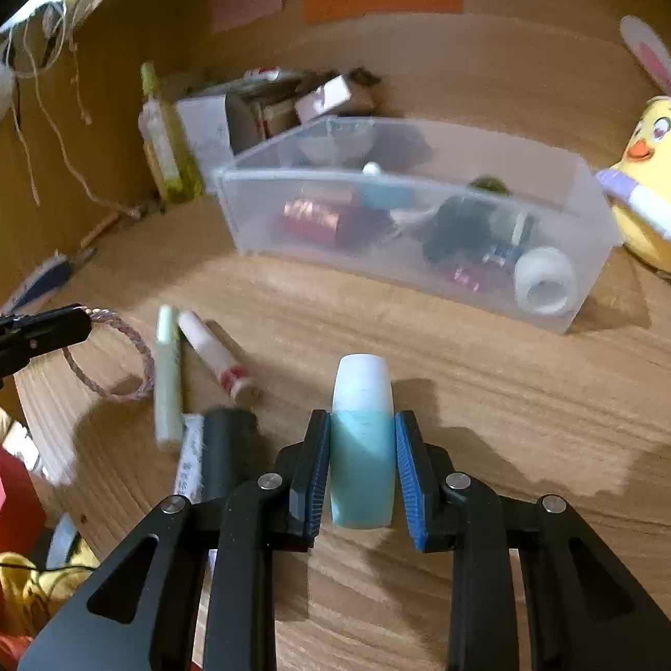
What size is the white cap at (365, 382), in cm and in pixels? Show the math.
Physical size ≈ 2.3 cm
Endpoints: (335, 382), (390, 383)
Size in the image = sqrt((390 - 335)^2 + (383 - 382)^2) = 55 px
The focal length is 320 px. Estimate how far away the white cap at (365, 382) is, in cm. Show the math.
Distance = focal length * physical size / size in the image = 320 * 2.3 / 55 = 13.4 cm
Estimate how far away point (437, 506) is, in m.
0.070
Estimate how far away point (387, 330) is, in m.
0.182
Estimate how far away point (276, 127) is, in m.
0.313
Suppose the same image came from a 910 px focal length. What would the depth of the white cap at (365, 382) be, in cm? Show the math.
Distance = focal length * physical size / size in the image = 910 * 2.3 / 55 = 38.1 cm
